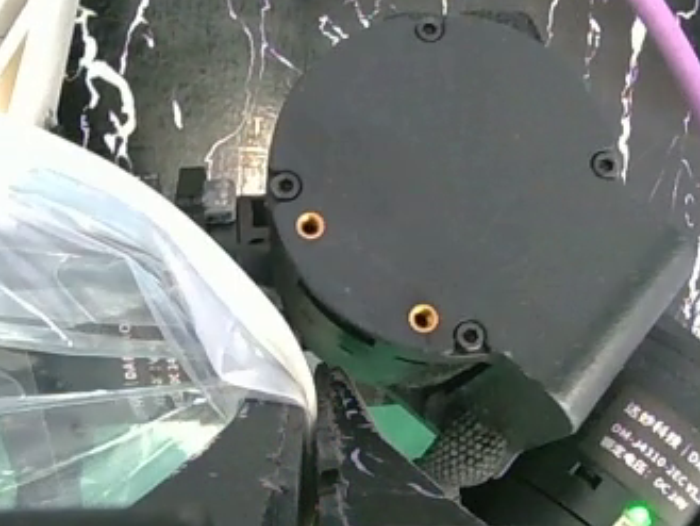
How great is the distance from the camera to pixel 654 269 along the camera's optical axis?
0.134 metres

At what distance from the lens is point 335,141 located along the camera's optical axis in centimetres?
13.3

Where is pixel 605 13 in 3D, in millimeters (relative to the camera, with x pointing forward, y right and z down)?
(422, 129, -126)

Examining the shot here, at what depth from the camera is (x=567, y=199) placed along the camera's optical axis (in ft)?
0.434

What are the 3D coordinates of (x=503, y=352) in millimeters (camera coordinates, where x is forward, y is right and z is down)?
(126, 23, 13)

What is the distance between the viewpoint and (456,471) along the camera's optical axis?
0.173 m

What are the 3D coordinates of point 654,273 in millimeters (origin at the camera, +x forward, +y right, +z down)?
(134, 49, 2)

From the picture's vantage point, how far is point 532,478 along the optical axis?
0.623 ft

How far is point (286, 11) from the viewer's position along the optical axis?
12.51 inches

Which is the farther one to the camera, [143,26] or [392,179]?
[143,26]

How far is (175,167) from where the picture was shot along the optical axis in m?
0.307

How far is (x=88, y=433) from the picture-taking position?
0.185m

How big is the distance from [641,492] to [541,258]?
82 mm

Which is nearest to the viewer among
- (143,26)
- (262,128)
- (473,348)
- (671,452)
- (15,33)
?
(473,348)

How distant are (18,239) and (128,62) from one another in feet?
0.432

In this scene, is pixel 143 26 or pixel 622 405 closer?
pixel 622 405

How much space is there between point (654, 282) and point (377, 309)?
45 mm

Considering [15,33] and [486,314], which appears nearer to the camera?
[486,314]

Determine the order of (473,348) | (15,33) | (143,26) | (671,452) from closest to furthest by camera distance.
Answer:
(473,348) < (15,33) < (671,452) < (143,26)

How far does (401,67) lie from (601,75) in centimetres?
32.6

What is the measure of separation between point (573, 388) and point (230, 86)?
21.9 centimetres

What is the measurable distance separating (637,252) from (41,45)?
0.404 feet

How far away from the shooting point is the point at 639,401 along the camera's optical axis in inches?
7.45
